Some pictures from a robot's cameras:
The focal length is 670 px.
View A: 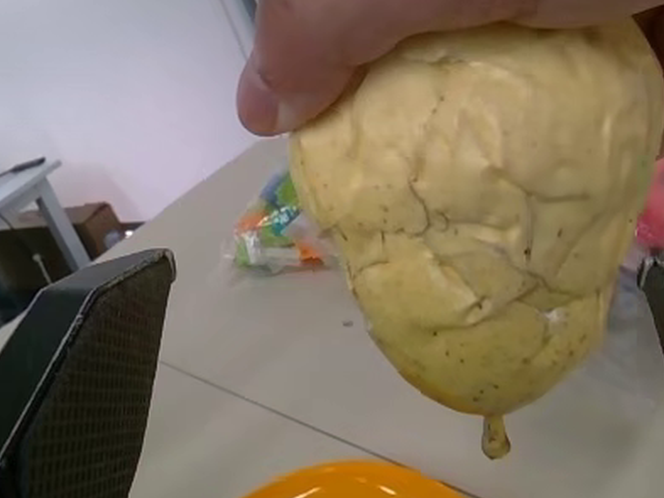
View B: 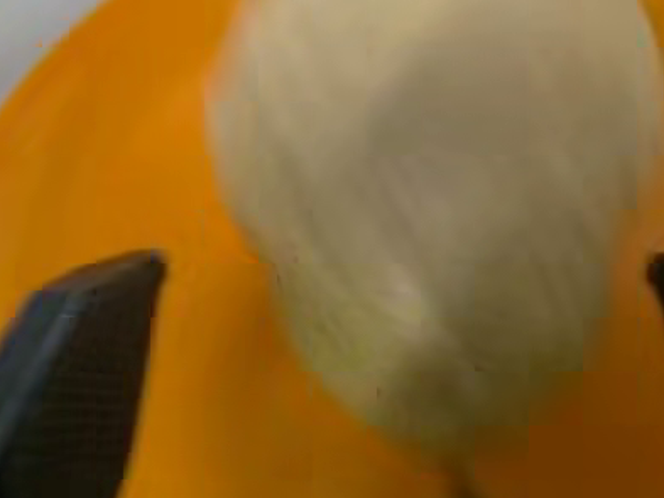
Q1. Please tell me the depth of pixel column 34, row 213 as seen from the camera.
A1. Approx. 17.9 centimetres

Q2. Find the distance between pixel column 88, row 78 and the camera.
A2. Approx. 19.6 centimetres

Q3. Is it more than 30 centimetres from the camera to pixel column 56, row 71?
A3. No

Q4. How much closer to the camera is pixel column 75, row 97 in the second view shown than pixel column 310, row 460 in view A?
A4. 22.3 centimetres

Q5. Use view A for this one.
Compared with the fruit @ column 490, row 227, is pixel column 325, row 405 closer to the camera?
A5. No

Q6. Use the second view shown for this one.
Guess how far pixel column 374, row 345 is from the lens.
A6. Approx. 9.4 centimetres

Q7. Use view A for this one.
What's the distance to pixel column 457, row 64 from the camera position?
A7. Approx. 9.7 centimetres

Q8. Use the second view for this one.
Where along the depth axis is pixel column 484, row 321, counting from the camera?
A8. Approx. 9.0 centimetres

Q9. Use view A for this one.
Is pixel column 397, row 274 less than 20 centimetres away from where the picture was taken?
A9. Yes

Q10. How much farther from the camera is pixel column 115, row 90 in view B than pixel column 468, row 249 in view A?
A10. 9.8 centimetres

